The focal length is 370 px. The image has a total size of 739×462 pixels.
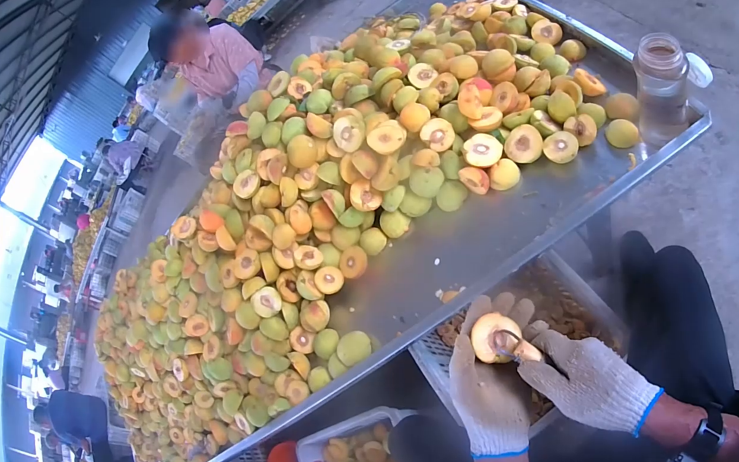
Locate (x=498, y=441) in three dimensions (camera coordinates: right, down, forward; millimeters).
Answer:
(122, 219, 318)

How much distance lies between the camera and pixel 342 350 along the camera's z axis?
66.9 cm

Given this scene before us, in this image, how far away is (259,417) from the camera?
2.357 feet

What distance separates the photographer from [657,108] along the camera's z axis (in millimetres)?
398

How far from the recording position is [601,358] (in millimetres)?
278

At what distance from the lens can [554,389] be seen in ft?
0.952

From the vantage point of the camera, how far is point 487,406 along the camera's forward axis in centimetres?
32.6

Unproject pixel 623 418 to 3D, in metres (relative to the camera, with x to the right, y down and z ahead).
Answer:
(0.218, 0.171, 0.236)

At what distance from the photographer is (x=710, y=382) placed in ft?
0.846

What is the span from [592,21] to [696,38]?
1.586 feet

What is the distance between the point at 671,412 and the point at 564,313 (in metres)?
0.571

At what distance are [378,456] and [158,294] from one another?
72.6cm

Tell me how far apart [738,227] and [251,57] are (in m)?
1.964

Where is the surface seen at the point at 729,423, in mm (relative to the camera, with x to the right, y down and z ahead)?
(327, 185, 180)

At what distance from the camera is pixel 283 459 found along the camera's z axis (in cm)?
108.4

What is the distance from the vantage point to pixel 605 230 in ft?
2.477

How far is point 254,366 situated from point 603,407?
69.8 cm
